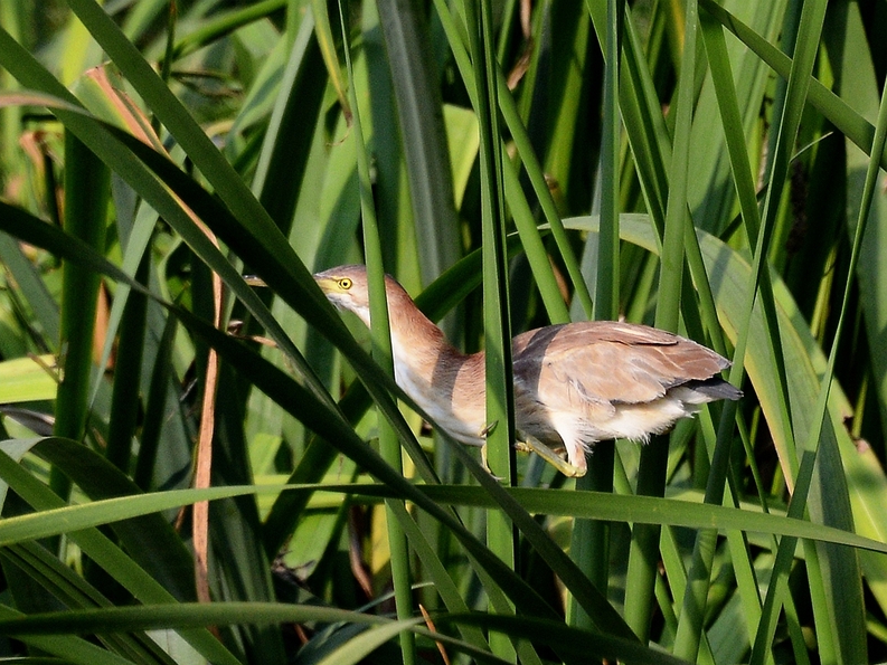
Input: what is distance of the bird to the camera
In centimeters, please. Reply in plain English.
Output: About 103.4cm from the camera.
Input: how wide the bird is? In centimeters, please. Reply in plain English.
Output: 8.1cm or so.
